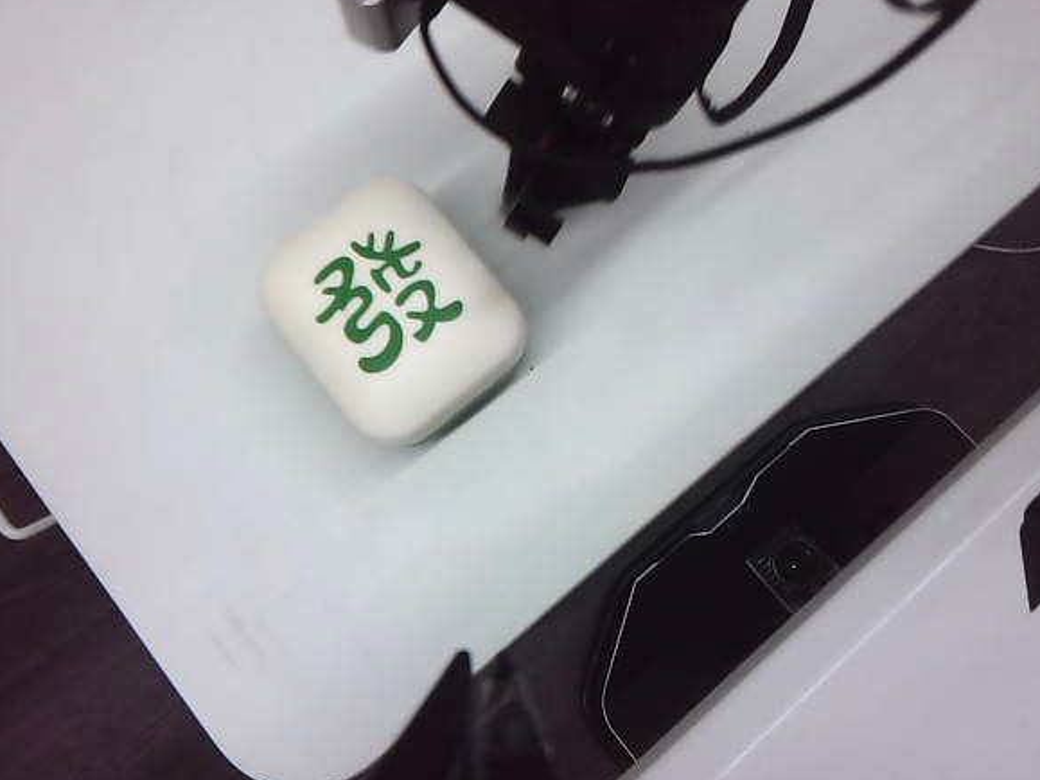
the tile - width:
8.8 cm
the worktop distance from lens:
43.7 cm
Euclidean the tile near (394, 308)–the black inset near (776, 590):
69.8 cm
